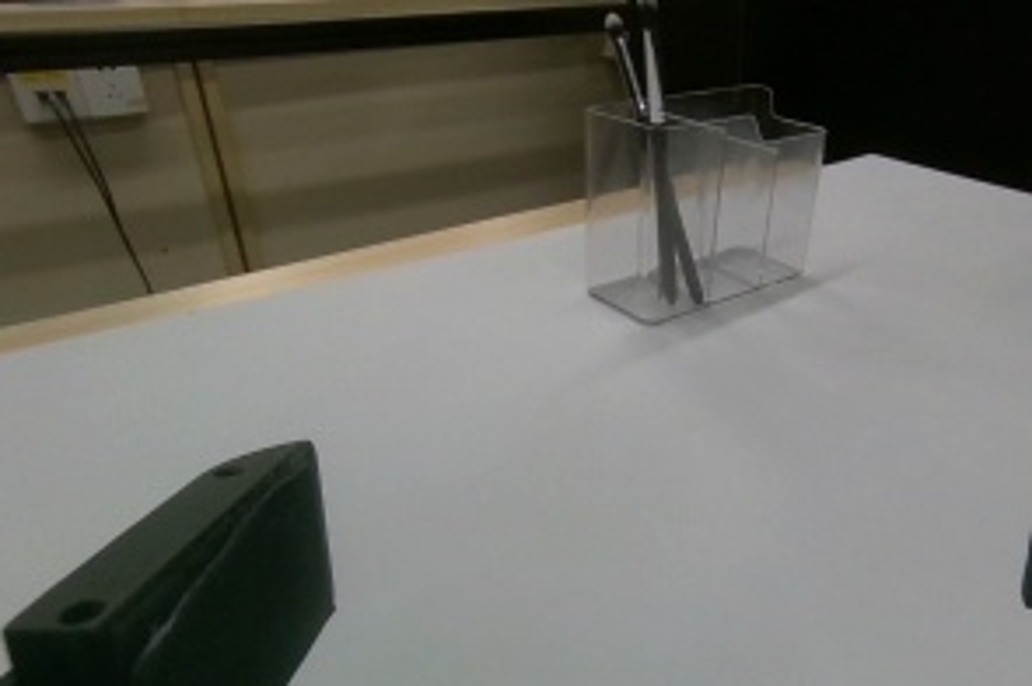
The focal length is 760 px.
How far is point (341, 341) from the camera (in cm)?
38.2
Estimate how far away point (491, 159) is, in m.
1.737
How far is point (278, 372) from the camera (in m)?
0.354
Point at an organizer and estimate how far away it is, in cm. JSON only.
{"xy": [701, 183], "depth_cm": 37.4}
